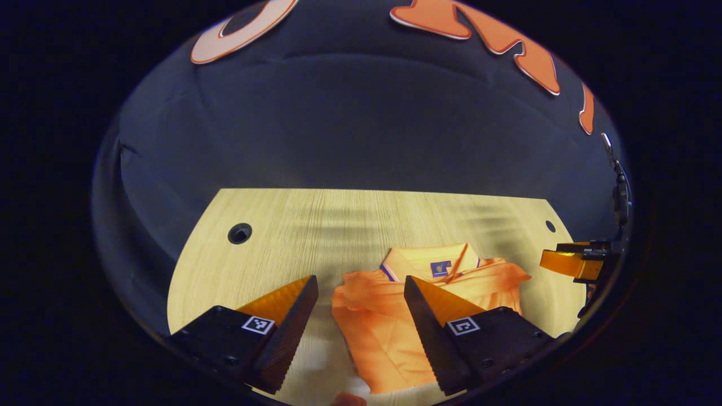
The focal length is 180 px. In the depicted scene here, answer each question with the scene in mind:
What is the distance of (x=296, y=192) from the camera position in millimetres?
410

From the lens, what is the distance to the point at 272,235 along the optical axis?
1.015ft

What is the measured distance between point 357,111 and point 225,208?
0.388 metres

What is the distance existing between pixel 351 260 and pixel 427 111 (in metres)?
0.307

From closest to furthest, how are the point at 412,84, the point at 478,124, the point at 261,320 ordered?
the point at 261,320
the point at 412,84
the point at 478,124

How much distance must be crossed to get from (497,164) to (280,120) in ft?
1.522

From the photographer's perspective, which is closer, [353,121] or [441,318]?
[441,318]

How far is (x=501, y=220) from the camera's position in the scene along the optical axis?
0.362 m

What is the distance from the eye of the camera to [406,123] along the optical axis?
0.265 m

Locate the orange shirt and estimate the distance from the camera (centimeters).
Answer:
[389, 327], 18.7 centimeters

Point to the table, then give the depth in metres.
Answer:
(293,237), 0.312 metres

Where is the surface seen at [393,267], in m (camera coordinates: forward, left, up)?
(0.263, -0.051, -0.108)

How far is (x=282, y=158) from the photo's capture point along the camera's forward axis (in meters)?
0.328

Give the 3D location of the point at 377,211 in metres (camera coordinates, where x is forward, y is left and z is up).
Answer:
(0.374, -0.034, -0.013)

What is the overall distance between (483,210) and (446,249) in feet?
0.676

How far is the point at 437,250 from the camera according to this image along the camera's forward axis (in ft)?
0.953

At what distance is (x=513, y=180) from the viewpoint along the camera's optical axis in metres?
0.360

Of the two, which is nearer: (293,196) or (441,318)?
(441,318)

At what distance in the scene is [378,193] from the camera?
41.7 cm
